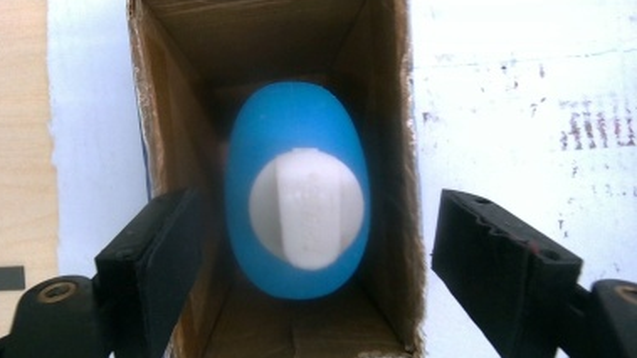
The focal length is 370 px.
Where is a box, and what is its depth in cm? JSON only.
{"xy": [224, 39], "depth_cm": 18.2}
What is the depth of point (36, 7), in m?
0.30
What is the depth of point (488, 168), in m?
0.30
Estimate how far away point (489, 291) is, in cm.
7.9
